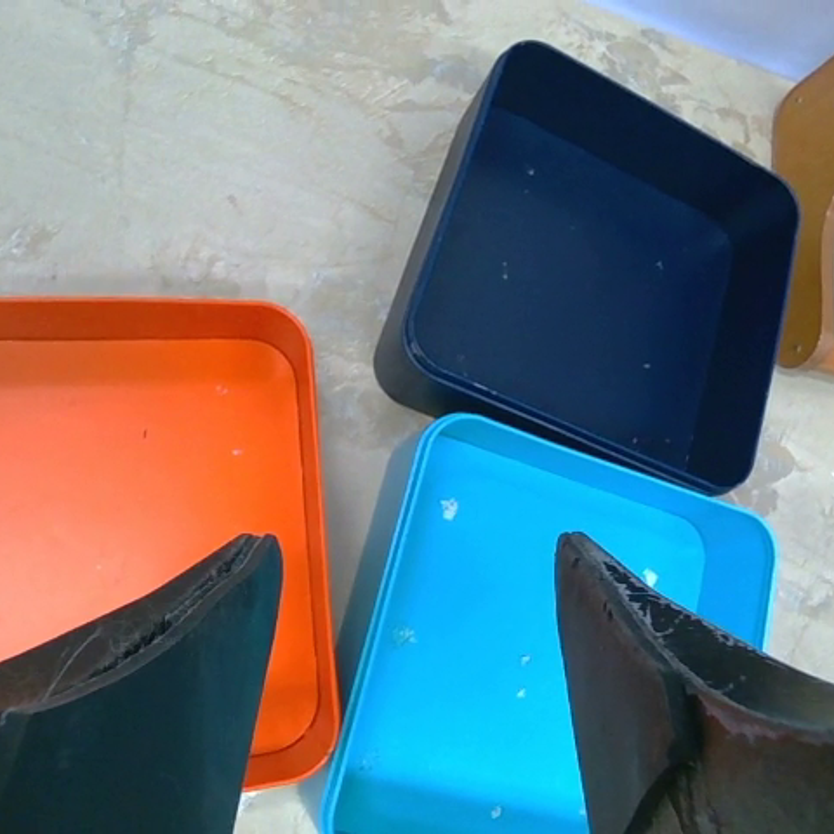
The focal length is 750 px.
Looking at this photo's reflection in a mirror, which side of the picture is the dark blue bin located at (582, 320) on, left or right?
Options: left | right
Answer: left
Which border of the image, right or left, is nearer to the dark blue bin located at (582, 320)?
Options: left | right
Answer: right
